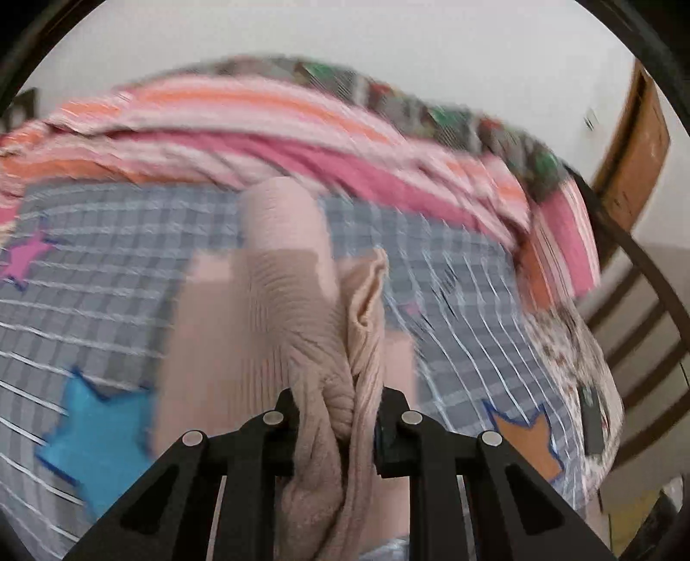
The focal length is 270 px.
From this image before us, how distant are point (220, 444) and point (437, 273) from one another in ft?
1.257

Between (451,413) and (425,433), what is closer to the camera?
(425,433)

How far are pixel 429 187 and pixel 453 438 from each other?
16.80 inches

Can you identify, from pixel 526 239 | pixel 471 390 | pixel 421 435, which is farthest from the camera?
pixel 526 239

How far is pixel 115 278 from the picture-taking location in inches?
9.27

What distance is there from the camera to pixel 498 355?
32.8cm

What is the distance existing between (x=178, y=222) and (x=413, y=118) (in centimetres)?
49.0

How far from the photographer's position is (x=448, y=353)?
299 millimetres

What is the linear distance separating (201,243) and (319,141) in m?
0.223

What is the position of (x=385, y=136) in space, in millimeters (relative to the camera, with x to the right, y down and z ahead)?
(80, -292, 405)

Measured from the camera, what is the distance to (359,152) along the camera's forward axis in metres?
0.363

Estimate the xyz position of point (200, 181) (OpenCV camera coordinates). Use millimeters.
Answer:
(-217, -183, 338)

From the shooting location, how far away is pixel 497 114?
1.482 ft

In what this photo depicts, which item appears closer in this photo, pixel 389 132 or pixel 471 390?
pixel 471 390

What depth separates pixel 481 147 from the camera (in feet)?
1.452

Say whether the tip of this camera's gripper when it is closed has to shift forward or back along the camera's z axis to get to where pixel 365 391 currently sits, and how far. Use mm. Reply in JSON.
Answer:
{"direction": "back", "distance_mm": 39}

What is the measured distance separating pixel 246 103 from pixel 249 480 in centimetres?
43.9

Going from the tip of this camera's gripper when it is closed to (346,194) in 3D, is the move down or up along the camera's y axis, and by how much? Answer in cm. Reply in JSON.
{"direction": "up", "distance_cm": 19.6}

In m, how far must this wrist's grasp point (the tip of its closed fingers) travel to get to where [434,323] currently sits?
0.244

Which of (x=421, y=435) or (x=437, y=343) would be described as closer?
(x=421, y=435)

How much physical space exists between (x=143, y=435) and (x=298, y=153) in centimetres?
38.7

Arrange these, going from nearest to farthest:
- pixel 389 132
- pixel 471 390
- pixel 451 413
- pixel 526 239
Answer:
pixel 451 413 → pixel 471 390 → pixel 389 132 → pixel 526 239

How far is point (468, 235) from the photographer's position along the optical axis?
1.384ft

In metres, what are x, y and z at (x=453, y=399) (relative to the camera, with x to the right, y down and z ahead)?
(0.117, 0.103, 0.245)

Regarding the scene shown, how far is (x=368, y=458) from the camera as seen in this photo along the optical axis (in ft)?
0.248

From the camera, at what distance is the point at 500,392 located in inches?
10.84

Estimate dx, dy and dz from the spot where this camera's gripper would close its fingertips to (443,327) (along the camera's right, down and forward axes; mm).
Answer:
(139, 2, 210)
